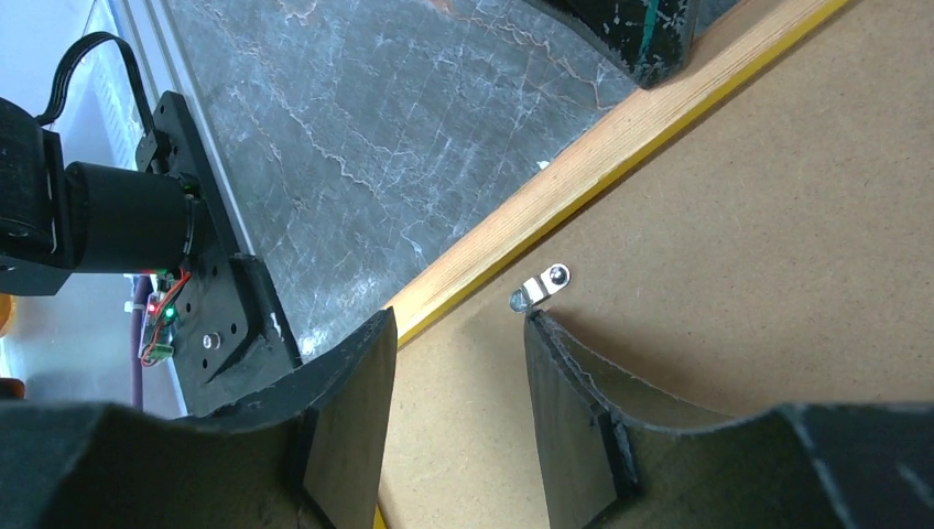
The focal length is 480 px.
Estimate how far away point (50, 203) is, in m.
0.235
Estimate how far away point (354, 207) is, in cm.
22.5
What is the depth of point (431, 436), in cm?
18.0
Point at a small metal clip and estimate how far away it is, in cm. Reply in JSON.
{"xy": [540, 287], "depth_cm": 15.3}
